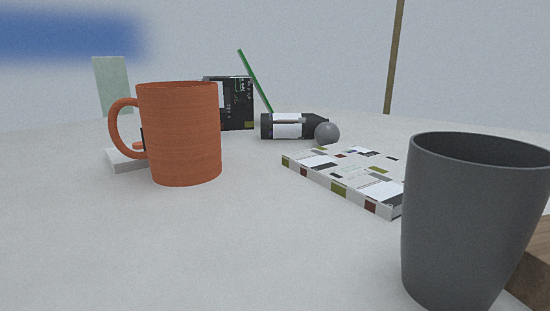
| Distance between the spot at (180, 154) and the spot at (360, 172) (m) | 0.208 |
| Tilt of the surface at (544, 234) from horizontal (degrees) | 0 |
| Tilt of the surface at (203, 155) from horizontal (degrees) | 88 |
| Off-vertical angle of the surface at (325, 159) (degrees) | 90 |
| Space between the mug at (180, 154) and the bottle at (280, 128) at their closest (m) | 0.117 |
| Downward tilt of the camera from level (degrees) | 19 |
